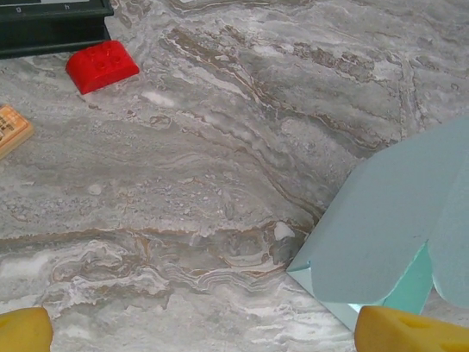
### which way must the red block seen at (101, 66) travel sideways to end up centred in the photo?
Right.

### if the fingers only open to 70 mm, is the red block seen at (101, 66) too wide for them? Answer yes or no.
No.

